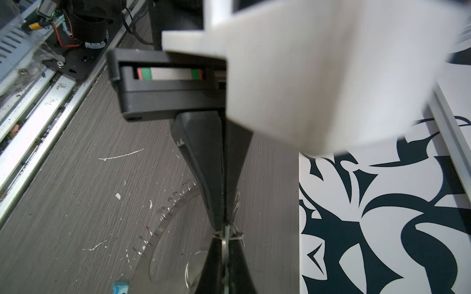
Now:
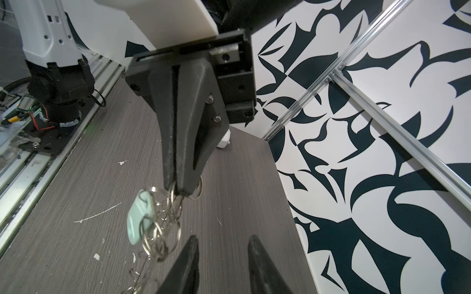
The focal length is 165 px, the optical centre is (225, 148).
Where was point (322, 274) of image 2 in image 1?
[308, 255]
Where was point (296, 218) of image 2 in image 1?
[301, 200]
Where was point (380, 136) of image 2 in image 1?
[437, 156]
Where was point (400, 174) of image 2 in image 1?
[437, 204]
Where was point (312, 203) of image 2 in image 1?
[323, 193]
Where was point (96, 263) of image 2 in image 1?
[117, 201]
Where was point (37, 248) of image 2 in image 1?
[65, 176]
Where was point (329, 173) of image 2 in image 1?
[354, 172]
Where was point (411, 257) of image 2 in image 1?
[403, 277]
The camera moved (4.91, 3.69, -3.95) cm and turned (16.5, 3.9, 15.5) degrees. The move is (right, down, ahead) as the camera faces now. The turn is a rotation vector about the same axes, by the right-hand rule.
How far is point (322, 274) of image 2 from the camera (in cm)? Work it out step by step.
In image 1: (308, 255)
Lens distortion: small, but non-square pixels can throw off triangulation
Depth by eye ≈ 53.0 cm
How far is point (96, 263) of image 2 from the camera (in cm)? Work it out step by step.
In image 1: (117, 201)
Lens distortion: small, but non-square pixels can throw off triangulation
Depth by eye ≈ 28.6 cm
